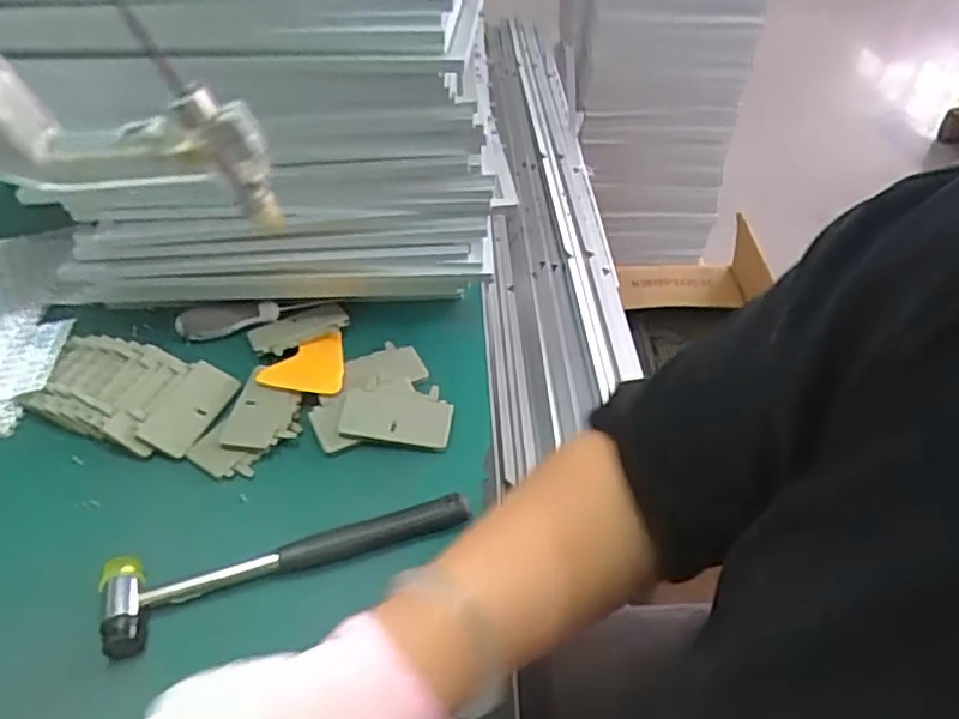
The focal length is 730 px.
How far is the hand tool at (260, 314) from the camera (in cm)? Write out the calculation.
Opposite edges: (174, 324), (329, 304)
Real size across the line of sight ≈ 14.0 cm
Apparent size = √((329 - 174)² + (324 - 304)²) = 156 px
Distance from the camera = focal length × real size / apparent size = 730 × 14.0 / 156 = 65.5 cm
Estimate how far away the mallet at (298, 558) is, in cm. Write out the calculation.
Opposite edges: (100, 638), (460, 494)
Real size across the line of sight ≈ 26.0 cm
Apparent size = √((460 - 100)² + (638 - 494)²) = 388 px
Distance from the camera = focal length × real size / apparent size = 730 × 26.0 / 388 = 48.9 cm
